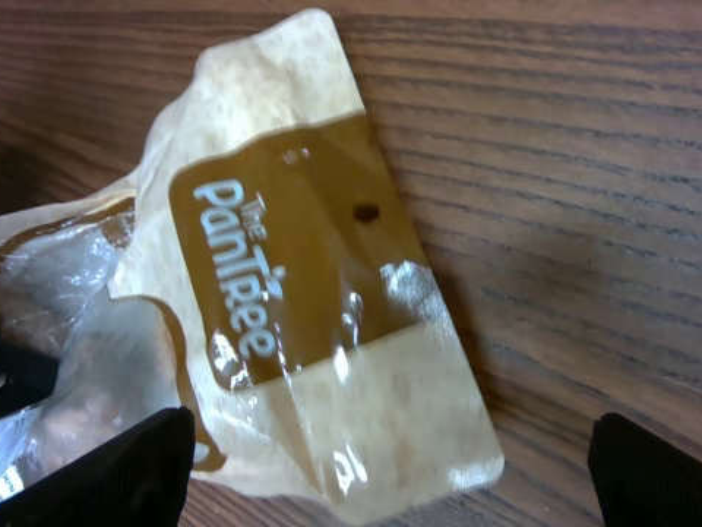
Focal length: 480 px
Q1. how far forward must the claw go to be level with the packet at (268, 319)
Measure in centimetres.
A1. 4 cm

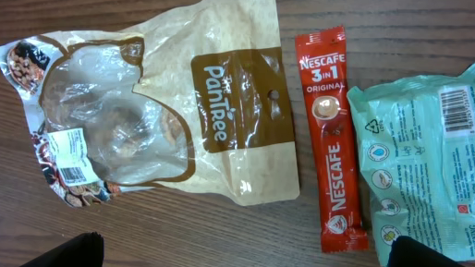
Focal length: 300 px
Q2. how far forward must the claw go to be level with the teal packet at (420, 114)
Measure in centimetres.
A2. 10 cm

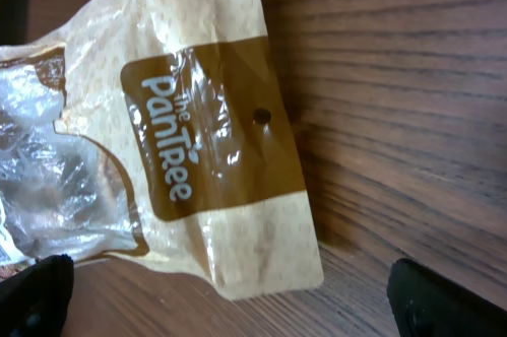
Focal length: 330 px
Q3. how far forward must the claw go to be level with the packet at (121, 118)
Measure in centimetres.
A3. 8 cm

